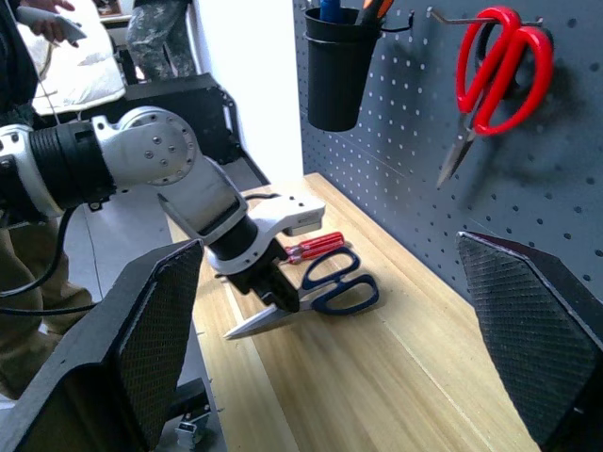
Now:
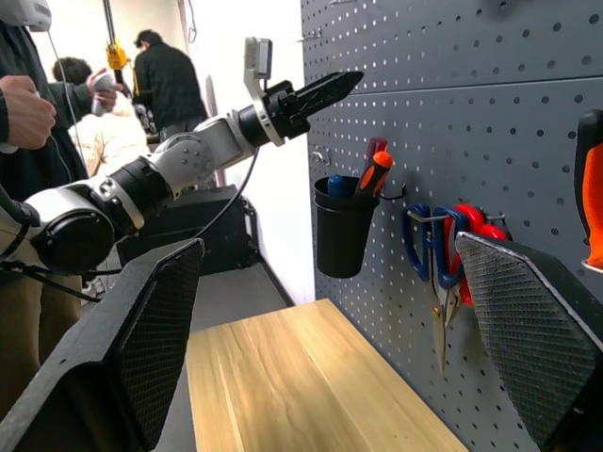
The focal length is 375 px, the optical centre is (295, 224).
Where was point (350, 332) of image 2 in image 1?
[342, 203]
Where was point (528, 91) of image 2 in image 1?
out of view
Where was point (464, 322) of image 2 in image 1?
[473, 166]
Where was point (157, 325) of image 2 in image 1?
on the gripper
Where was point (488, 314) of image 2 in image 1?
on the gripper
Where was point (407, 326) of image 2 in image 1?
[405, 185]
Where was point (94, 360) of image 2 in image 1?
on the gripper
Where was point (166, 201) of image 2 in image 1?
moved
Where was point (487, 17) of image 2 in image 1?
out of view
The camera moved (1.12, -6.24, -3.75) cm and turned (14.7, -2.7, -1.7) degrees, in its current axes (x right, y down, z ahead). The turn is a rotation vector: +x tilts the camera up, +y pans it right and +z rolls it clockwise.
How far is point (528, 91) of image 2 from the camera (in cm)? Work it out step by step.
Same point in image 1: out of view, so can't triangulate
Depth by eye ≈ 27.6 cm
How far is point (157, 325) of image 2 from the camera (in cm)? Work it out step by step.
Same point in image 1: it moves with the camera, so can't triangulate
Depth by eye ≈ 7.1 cm
